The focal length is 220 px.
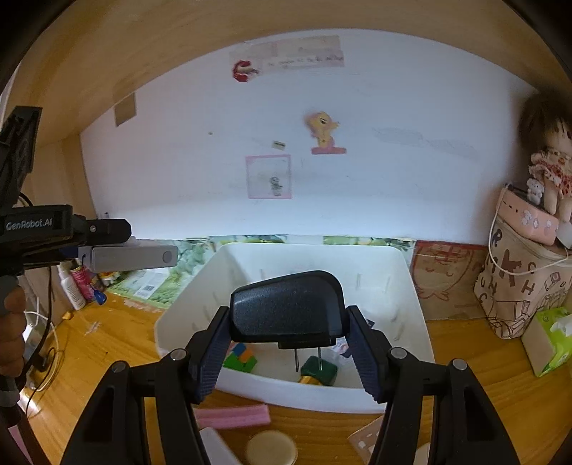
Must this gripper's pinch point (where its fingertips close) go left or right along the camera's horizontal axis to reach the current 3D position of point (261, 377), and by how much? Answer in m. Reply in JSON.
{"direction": "left", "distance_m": 0.026}

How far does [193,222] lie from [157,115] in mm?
229

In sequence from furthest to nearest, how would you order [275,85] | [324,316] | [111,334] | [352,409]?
1. [111,334]
2. [275,85]
3. [352,409]
4. [324,316]

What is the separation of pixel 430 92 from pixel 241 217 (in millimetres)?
369

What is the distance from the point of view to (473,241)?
293 mm

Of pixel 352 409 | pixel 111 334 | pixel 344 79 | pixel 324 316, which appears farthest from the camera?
pixel 111 334

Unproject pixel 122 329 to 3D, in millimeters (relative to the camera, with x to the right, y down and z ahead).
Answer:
(-329, 151, 324)

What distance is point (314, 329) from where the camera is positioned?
0.328 ft

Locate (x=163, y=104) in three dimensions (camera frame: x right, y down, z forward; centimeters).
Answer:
(-22.8, -26.9, 28.3)

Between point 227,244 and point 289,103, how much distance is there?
0.263 m

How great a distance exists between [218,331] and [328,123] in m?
0.288

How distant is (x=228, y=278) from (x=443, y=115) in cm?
45.7

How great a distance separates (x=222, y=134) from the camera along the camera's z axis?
0.991 ft

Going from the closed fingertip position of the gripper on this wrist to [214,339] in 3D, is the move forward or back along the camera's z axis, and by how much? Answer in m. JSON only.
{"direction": "back", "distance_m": 0.045}

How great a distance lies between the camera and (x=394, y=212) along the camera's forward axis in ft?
1.015

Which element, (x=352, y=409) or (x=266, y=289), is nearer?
(x=266, y=289)

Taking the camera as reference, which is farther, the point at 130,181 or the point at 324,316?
the point at 130,181

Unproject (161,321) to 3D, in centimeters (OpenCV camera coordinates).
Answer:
(-16.1, 8.6, 23.6)

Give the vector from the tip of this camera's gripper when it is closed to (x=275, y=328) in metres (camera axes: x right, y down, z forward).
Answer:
(-0.008, 0.000, -0.027)

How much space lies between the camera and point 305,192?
1.067 feet

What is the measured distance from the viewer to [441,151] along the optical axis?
0.798 ft

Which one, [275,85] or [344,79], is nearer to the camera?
[344,79]

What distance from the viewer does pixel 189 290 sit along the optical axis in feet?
0.971

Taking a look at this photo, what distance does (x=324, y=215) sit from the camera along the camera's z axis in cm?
33.8

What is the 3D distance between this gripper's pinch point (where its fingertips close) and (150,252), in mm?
119

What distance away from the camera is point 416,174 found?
272mm

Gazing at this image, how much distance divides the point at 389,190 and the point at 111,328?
57.0 centimetres
